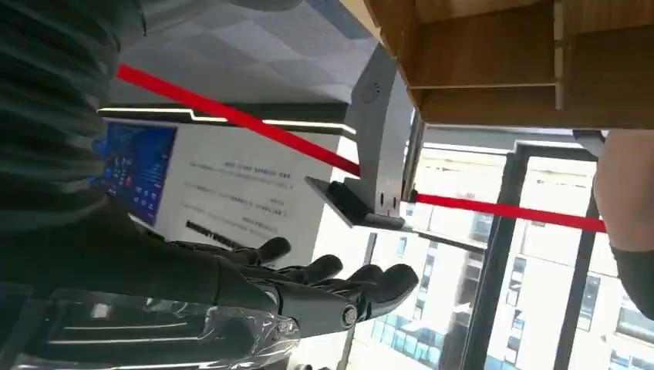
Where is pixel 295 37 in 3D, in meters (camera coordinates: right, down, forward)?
(-0.204, -0.963, 2.133)

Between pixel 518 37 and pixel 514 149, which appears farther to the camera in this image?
pixel 514 149

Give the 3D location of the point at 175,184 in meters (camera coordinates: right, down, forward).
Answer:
(-2.118, -0.039, 4.634)

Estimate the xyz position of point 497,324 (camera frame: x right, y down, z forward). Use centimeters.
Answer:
(156.9, 126.9, 305.2)

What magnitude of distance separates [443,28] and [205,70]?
3298mm

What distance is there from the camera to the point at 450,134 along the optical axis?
3.318 m

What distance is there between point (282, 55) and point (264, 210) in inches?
66.80

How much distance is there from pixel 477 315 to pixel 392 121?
8.334 feet

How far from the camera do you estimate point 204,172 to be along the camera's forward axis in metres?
4.275

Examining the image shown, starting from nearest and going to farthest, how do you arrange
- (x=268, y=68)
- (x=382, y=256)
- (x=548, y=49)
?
1. (x=548, y=49)
2. (x=268, y=68)
3. (x=382, y=256)

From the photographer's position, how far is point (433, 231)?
3512mm

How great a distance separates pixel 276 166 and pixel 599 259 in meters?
3.053

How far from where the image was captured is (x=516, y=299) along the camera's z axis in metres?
3.004

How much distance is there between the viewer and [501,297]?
307.1 cm

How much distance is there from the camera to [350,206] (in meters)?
1.209

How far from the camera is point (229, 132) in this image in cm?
414.2

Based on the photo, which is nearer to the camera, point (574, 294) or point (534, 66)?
point (534, 66)

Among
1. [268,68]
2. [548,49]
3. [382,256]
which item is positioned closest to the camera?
[548,49]

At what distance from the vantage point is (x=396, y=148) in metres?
1.353

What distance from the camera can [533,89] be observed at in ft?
0.709

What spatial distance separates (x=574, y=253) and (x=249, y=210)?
3.115 meters

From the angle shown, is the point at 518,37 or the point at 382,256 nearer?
the point at 518,37

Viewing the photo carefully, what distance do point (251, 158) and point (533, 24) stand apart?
148.41 inches
